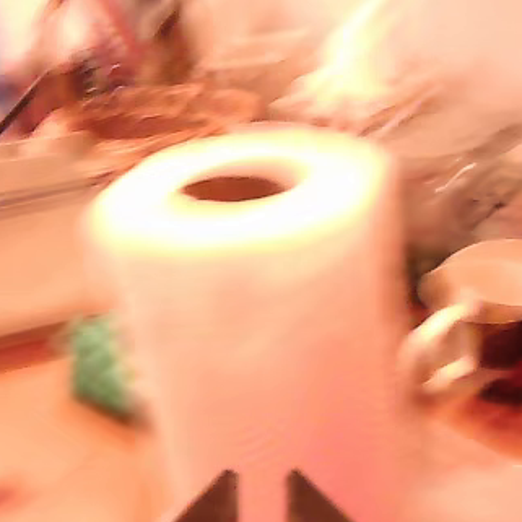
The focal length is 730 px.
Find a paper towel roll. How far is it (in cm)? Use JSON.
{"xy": [247, 244], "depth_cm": 23.0}
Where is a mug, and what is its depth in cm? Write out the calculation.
Location: (501, 295)
Edges: (470, 245), (513, 363)
Size in the image = √((513 − 470)² + (363 − 245)²) = 126 px
Real size ≈ 8.3 cm
Distance from the camera = focal length × real size ÷ size in the image = 730 × 8.3 ÷ 126 = 48.1 cm
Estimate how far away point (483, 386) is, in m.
0.474
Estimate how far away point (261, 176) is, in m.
0.276
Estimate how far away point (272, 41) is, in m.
0.745
